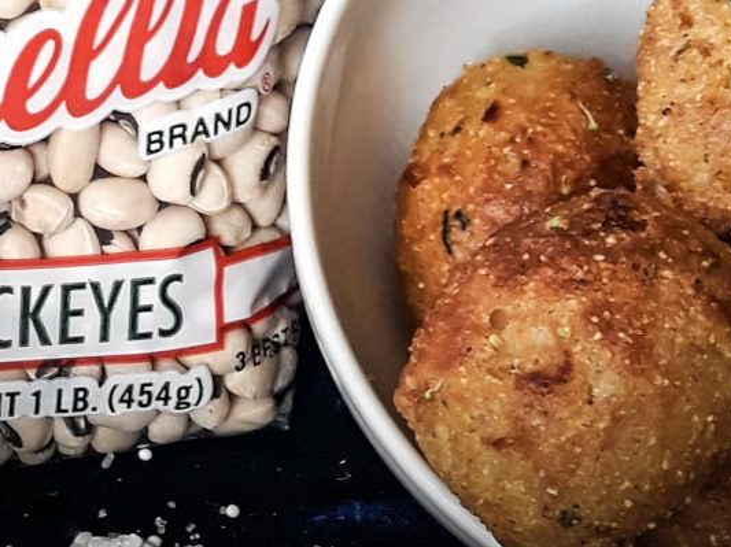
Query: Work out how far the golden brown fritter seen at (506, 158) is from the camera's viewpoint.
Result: ~27.4 centimetres
